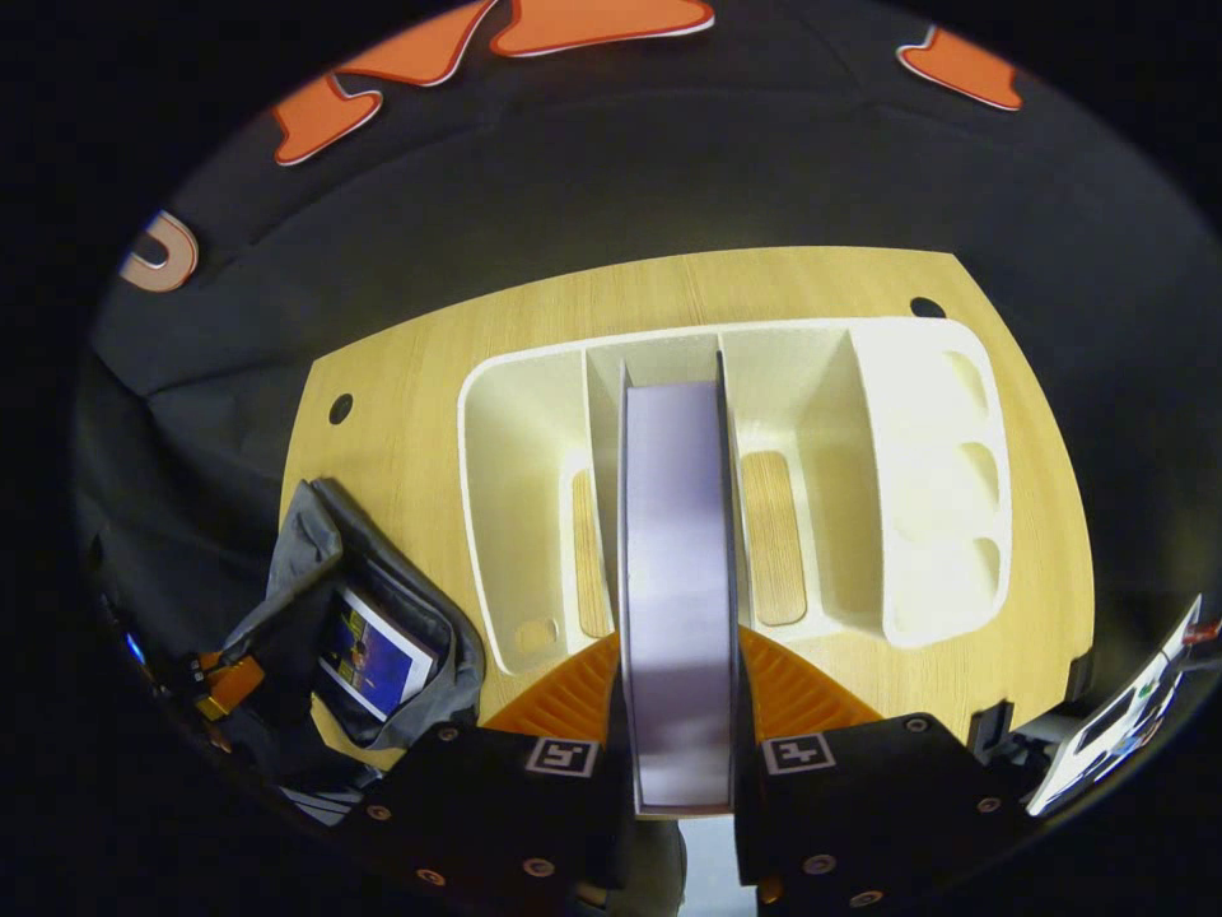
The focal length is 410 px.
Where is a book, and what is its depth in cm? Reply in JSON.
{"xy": [677, 561], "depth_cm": 11.4}
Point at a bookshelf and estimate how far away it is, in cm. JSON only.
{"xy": [516, 510], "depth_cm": 29.5}
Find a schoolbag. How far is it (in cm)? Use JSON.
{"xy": [362, 637], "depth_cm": 32.7}
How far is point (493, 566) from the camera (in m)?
0.246
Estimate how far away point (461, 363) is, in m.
0.467
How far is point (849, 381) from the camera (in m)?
0.232
